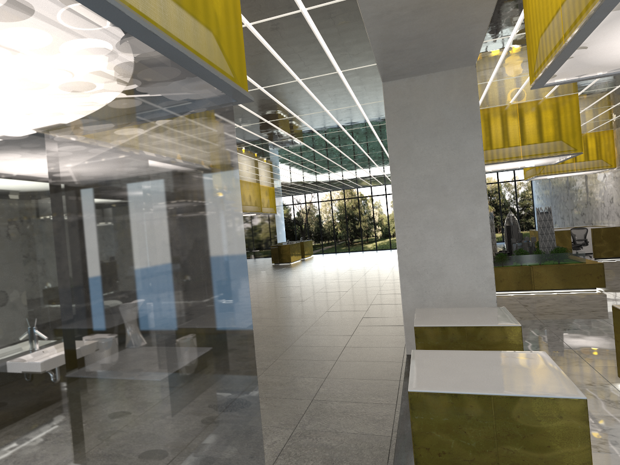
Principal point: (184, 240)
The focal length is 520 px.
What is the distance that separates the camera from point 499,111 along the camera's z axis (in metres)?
16.1

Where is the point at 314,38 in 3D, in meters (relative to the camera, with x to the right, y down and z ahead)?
(2.26, -3.49, 8.92)

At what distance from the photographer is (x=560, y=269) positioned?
15846 millimetres

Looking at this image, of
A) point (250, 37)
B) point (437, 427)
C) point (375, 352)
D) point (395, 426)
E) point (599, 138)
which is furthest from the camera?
point (599, 138)

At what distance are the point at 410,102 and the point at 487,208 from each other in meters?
2.44

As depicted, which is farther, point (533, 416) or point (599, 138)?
point (599, 138)

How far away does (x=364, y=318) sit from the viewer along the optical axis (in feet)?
47.0

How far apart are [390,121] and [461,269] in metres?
3.12

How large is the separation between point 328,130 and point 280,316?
6.67 metres

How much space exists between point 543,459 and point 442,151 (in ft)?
22.5

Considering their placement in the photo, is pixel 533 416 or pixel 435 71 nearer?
pixel 533 416

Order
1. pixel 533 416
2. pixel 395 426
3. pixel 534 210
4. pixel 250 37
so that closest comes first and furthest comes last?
1. pixel 533 416
2. pixel 395 426
3. pixel 250 37
4. pixel 534 210

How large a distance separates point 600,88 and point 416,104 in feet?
29.6

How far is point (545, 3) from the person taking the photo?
17.8ft

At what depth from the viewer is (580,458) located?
13.3 ft

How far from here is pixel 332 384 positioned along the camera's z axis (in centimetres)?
864

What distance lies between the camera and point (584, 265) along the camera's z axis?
15.6 m

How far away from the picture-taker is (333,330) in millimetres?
13035

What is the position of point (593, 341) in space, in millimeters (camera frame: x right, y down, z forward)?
(7838, 1944, 9906)

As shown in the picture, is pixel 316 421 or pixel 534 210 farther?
pixel 534 210

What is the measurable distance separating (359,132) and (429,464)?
51.7 feet

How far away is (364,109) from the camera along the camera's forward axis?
14.9m

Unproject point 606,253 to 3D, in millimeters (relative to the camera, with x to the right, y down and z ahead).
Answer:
(19302, 595, 23608)
